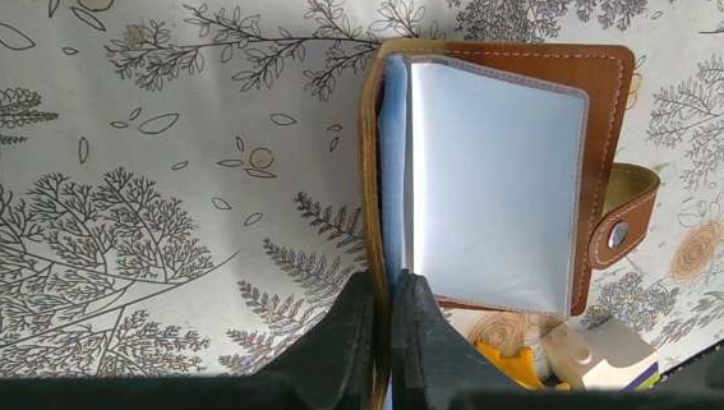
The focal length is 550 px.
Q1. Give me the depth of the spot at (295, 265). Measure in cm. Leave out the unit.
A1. 20.0

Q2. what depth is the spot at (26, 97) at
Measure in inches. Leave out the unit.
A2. 5.6

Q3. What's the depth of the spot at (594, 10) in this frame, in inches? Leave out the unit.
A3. 8.1

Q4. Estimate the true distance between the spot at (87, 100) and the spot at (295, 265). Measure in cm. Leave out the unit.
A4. 8.6

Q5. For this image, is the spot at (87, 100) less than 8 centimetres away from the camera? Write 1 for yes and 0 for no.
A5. 0

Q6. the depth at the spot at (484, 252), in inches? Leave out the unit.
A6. 6.5

